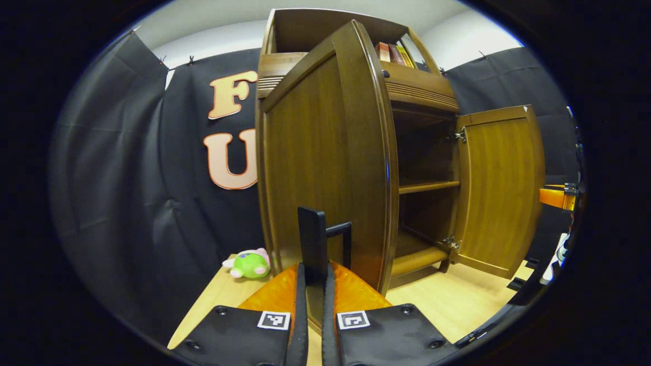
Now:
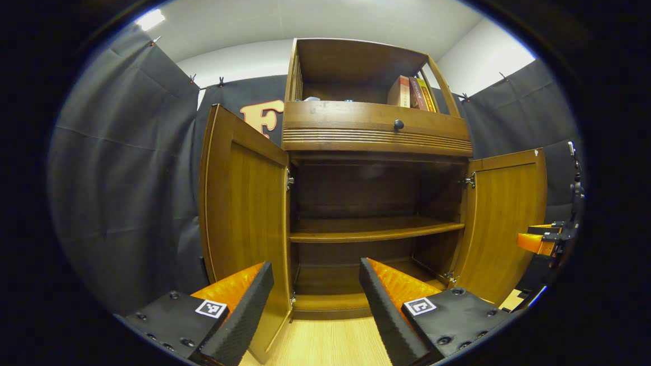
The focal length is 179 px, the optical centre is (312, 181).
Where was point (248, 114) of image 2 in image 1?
[218, 87]
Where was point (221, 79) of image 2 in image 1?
[191, 58]
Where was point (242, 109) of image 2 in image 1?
[211, 83]
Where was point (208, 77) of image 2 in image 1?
[179, 58]
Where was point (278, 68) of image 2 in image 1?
[252, 43]
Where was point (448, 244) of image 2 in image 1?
[442, 206]
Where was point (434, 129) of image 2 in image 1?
[420, 83]
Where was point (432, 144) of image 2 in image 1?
[418, 96]
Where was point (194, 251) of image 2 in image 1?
[172, 239]
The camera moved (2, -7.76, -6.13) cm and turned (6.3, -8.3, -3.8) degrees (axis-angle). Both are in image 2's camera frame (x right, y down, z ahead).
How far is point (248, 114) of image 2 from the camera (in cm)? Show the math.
In image 1: (218, 87)
Lens distortion: too large to triangulate
Depth ≈ 97.7 cm
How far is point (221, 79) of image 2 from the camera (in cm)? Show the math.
In image 1: (191, 58)
Lens distortion: too large to triangulate
Depth ≈ 104.7 cm
